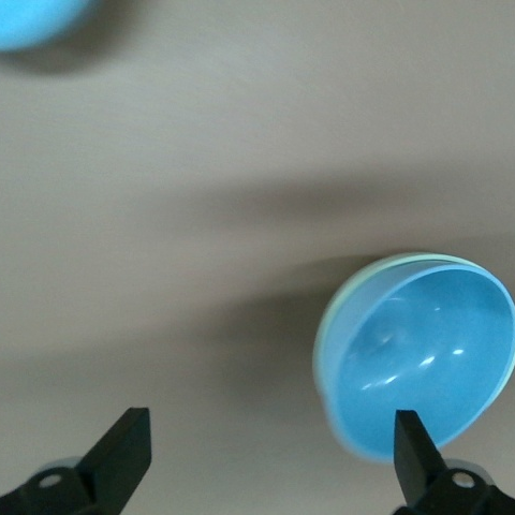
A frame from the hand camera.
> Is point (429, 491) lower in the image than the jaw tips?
yes
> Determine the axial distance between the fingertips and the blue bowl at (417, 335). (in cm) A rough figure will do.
15
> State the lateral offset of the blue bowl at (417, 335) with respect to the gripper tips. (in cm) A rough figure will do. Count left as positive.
-10
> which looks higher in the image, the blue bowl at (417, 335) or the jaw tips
the blue bowl at (417, 335)
